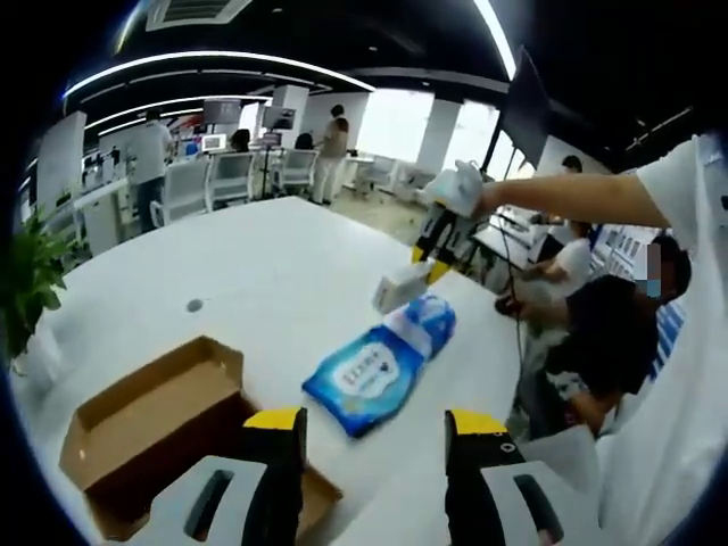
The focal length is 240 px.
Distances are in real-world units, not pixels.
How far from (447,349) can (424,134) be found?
486.2 cm

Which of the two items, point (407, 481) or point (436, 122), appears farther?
point (436, 122)

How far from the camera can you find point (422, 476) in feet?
0.849

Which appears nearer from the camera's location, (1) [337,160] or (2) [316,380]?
(2) [316,380]

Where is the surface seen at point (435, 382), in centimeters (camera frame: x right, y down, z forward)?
(10.4, 15.1, 40.1)

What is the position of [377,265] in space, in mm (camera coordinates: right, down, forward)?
(2, -93, 690)

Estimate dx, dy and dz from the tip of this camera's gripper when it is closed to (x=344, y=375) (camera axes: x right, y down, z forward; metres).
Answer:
(-0.044, 0.062, 0.207)

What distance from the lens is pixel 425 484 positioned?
0.816ft

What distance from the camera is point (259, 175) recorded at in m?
3.390

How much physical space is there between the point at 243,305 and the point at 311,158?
114.89 inches

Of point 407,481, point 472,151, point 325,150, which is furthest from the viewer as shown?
point 472,151

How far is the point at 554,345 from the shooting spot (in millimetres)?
846

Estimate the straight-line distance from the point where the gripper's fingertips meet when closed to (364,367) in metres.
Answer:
0.232

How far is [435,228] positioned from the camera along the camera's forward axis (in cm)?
38.3

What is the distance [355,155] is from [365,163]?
0.374m

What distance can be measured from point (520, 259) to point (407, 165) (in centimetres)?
425.6

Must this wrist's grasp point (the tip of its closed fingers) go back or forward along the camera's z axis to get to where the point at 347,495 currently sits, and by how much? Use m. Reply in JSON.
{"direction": "forward", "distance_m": 0.097}

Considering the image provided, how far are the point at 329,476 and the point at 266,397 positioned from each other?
5.73 inches

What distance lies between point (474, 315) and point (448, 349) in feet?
0.582

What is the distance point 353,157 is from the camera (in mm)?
3953

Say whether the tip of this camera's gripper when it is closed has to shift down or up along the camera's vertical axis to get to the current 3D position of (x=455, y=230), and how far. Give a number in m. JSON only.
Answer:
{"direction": "up", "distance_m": 0.157}

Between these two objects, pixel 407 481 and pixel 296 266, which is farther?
pixel 296 266

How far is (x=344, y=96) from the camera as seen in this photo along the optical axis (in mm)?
4200

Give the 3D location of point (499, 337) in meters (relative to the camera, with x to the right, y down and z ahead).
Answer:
(0.313, 0.100, 0.547)

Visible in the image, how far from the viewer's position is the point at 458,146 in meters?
3.711

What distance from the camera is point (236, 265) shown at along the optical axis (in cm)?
54.3

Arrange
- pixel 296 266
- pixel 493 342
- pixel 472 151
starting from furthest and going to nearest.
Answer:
pixel 472 151, pixel 296 266, pixel 493 342
